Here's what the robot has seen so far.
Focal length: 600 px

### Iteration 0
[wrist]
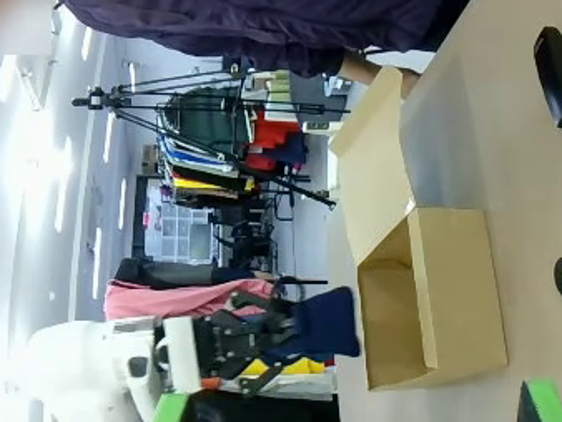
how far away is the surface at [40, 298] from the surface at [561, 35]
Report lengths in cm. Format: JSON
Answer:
{"value_cm": 557.9}
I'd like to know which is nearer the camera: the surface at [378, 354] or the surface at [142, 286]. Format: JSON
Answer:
{"value": "surface at [378, 354]"}
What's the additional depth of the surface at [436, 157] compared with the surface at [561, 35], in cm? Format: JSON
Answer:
{"value_cm": 32.8}

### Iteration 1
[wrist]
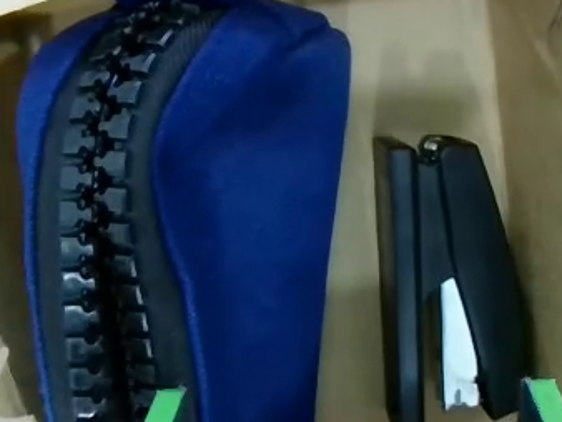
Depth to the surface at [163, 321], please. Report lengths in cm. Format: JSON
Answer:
{"value_cm": 14.5}
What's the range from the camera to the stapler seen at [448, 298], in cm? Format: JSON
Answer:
{"value_cm": 21.5}
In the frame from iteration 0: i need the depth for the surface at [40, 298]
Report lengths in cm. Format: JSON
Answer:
{"value_cm": 535.0}
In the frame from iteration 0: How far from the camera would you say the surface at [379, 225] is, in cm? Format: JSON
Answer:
{"value_cm": 75.3}
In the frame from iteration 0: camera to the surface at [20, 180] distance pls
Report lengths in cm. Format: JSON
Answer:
{"value_cm": 478.8}
